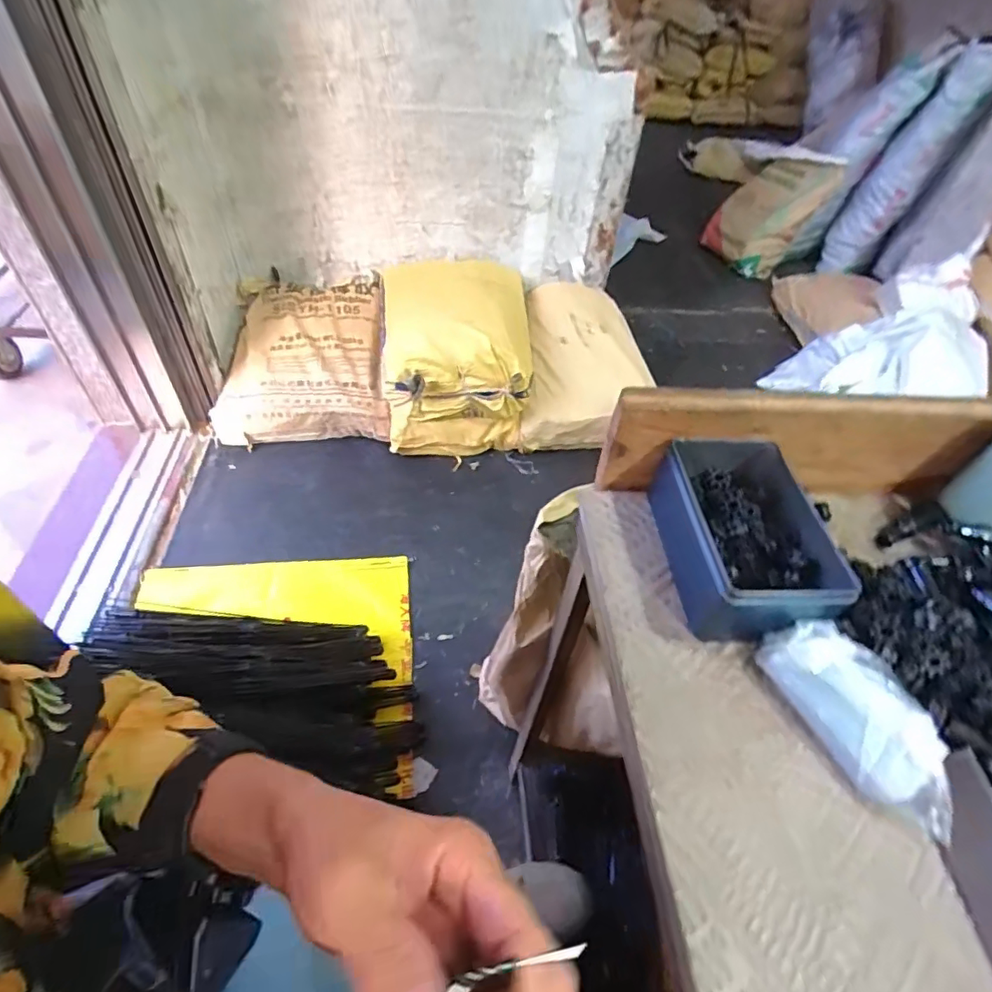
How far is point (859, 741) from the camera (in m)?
0.337
